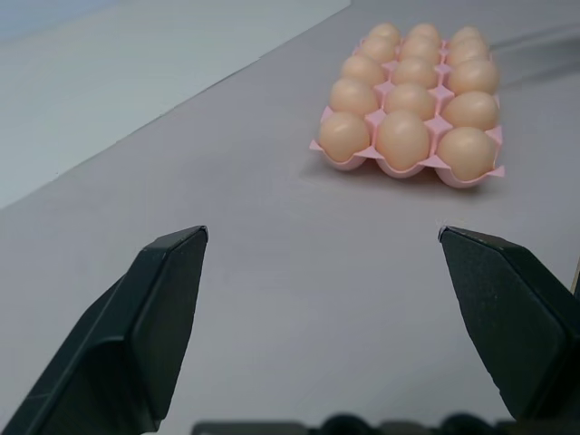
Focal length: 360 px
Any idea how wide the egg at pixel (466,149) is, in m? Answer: A grasp on the egg at pixel (466,149) requires a jaw opening of about 0.033 m.
